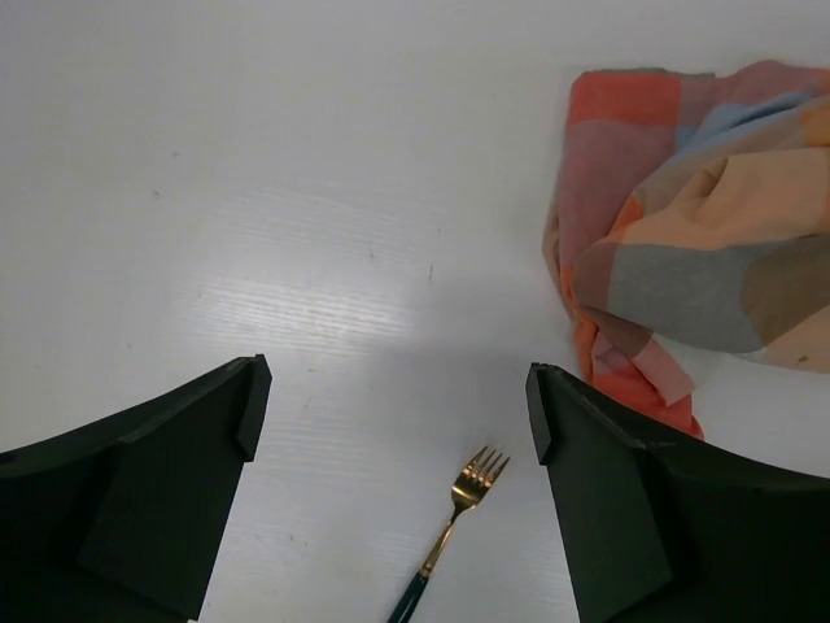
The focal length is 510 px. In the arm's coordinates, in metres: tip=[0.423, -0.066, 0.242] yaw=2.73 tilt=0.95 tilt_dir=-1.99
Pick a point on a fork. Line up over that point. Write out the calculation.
Fork: at (483, 470)
Going straight down, the gripper lands at: (404, 359)
Error right in the picture ≈ 0.057 m
Error up in the picture ≈ -0.080 m
Picture right, in the arm's axes = (cos(yaw), sin(yaw)) = (cos(2.73), sin(2.73)) = (-0.916, 0.400)
Picture up, in the arm's axes = (-sin(yaw), cos(yaw)) = (-0.400, -0.916)
Move = error right · picture right + error up · picture up = 0.057 · (-0.916, 0.400) + (-0.080) · (-0.400, -0.916) = (-0.020, 0.096) m
New position = tip + move = (0.423, -0.066) + (-0.020, 0.096) = (0.403, 0.030) m
Length of the move = √((-0.020)² + 0.096²) = 0.098 m
Lined up already (within 0.02 m)? 0.098 ≥ 0.02, so no
